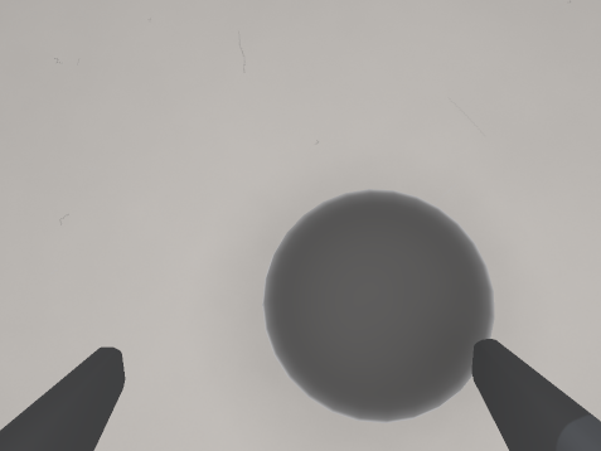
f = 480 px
The camera sees the ball near (377, 305) at a depth of 11.2 cm.
Relative to the camera, point (456, 411) sits at a depth of 16.7 cm.
The camera is separated from point (457, 199) by 18.5 cm.
Measured from the camera, point (534, 122) is 19.0 cm away.
The z-distance from the camera to point (47, 319) is 18.5 cm.
In terms of distance to the camera, between point (58, 171) and point (600, 295) the larger belongs to point (58, 171).
